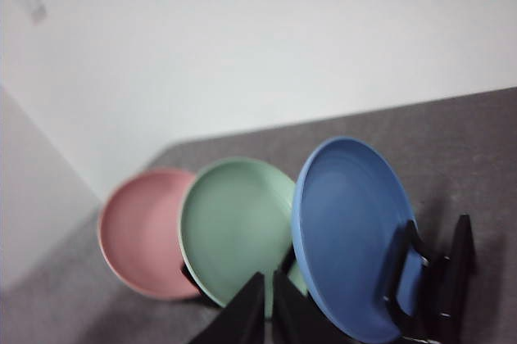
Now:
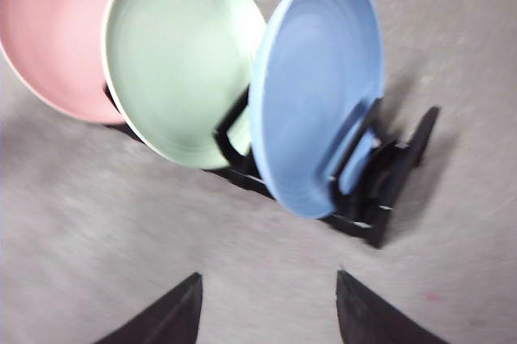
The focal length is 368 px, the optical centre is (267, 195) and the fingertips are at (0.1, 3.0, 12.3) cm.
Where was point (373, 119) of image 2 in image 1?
[411, 238]
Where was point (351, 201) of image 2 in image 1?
[415, 320]
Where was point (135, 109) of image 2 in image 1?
[208, 278]
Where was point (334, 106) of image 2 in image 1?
[373, 236]
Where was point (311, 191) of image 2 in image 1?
[374, 318]
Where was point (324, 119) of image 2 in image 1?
[368, 249]
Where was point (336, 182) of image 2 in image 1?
[394, 303]
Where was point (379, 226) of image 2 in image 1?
[451, 341]
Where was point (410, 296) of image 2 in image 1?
out of view
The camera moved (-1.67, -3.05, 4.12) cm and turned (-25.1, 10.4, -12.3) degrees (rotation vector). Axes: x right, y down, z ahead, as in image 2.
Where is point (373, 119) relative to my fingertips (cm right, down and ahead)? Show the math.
Same point in image 1: (411, 238)
Lens distortion: small
With the camera's turn undone = (411, 238) rotated by (25.1, -10.4, 12.3) degrees = (346, 98)
Parallax in x = 346 - 373 = -27 px
Pixels from centre = 346 - 267 = 79 px
Depth = (focal length * move right - pixels from centre * move ahead) / parallax = (368 * (-1.67) - 79 * 4.12) / (-27) = (-614.56 - 325.48) / (-27) = -940.04 / (-27) = 34.8 cm
Right of the camera = (x - centre x) * depth / focal length = (373 - 267) * 34.8 / 368 = 10.0 cm
Down from the camera = (y - centre y) * depth / focal length = (119 - 195) * 34.8 / 368 = -7.2 cm
From the fingertips = (right, down, depth) - fingertips = (10.0, -7.2, 34.8) - (0.1, 3.0, 12.3) = (9.9, -10.2, 22.5) cm
Between the fingers? no
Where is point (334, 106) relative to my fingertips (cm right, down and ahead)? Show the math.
Same point in image 1: (373, 236)
Lens distortion: small
With the camera's turn undone = (373, 236) rotated by (25.1, -10.4, 12.3) degrees = (312, 88)
Parallax in x = 312 - 334 = -22 px
Pixels from centre = 312 - 267 = 45 px
Depth = (focal length * move right - pixels from centre * move ahead) / parallax = (368 * (-1.67) - 45 * 4.12) / (-22) = (-614.56 - 185.4) / (-22) = -799.96 / (-22) = 36.4 cm
Right of the camera = (x - centre x) * depth / focal length = (334 - 267) * 36.4 / 368 = 6.6 cm
Down from the camera = (y - centre y) * depth / focal length = (106 - 195) * 36.4 / 368 = -8.8 cm
From the fingertips = (right, down, depth) - fingertips = (6.6, -8.8, 36.4) - (0.1, 3.0, 12.3) = (6.5, -11.8, 24.1) cm
Between the fingers? no
